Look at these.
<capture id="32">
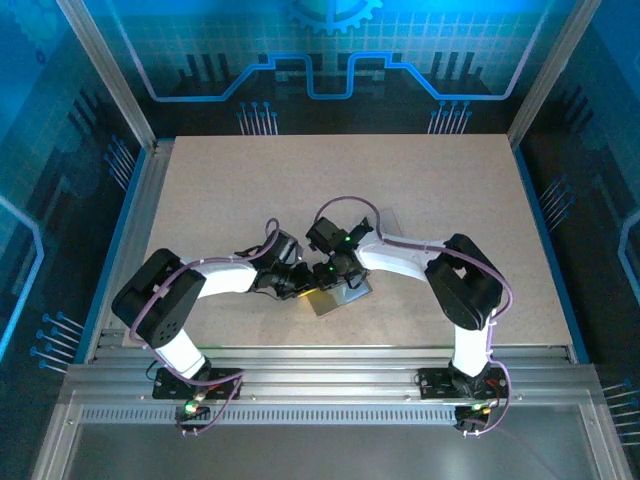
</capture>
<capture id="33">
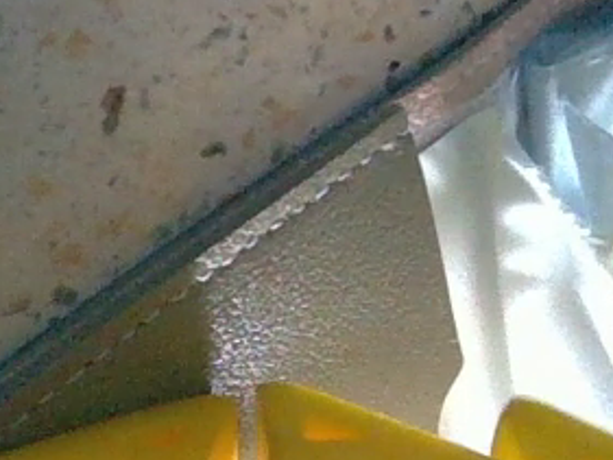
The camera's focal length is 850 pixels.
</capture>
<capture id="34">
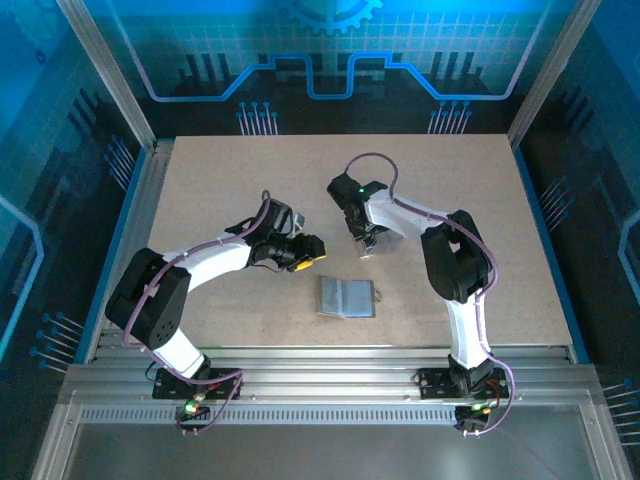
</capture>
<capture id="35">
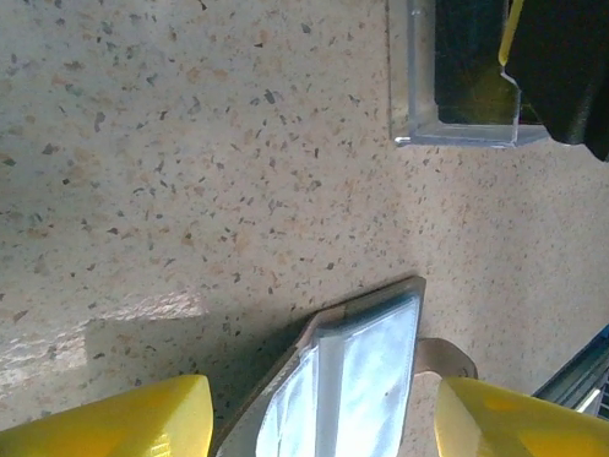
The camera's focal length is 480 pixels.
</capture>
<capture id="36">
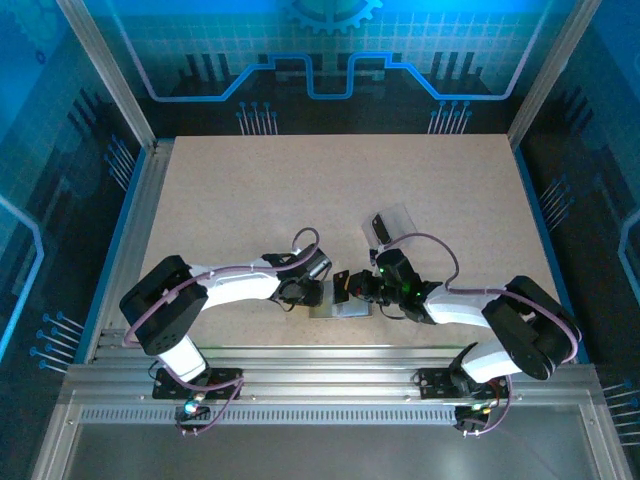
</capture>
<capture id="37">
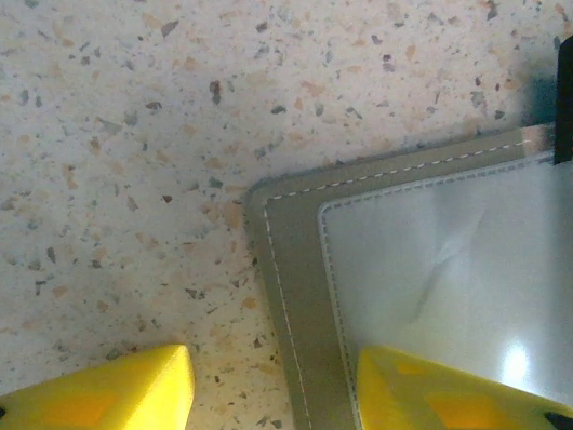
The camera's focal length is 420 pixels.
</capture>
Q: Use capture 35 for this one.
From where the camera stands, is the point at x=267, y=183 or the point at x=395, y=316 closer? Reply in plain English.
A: The nearer one is the point at x=267, y=183.
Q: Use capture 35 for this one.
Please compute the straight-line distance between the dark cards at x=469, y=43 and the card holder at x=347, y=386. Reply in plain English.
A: ~14.7 cm
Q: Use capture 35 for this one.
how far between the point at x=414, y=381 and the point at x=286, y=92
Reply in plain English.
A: It's about 18.5 cm.
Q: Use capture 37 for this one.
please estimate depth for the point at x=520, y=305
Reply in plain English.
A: Maybe 9.8 cm.
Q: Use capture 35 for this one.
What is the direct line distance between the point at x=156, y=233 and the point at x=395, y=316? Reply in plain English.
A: Estimated: 11.8 cm.
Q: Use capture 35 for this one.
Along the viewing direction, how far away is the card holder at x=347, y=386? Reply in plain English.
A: I'd say 20.1 cm.
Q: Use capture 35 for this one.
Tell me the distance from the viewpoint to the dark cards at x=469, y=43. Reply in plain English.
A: I'd say 18.2 cm.
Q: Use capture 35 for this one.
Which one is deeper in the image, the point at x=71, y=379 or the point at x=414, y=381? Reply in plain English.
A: The point at x=414, y=381 is more distant.
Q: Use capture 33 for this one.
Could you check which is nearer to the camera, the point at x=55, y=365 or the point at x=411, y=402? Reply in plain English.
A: The point at x=55, y=365 is the nearer one.
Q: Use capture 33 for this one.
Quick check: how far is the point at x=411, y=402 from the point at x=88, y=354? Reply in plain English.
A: It comes to 5.2 cm.
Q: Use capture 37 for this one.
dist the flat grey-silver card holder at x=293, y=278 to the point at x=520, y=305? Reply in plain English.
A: It's about 5.3 cm.
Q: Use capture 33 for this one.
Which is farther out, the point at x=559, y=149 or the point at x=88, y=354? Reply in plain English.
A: Looks like the point at x=559, y=149.
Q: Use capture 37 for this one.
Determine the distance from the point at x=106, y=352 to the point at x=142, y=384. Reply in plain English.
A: Around 2.3 cm.
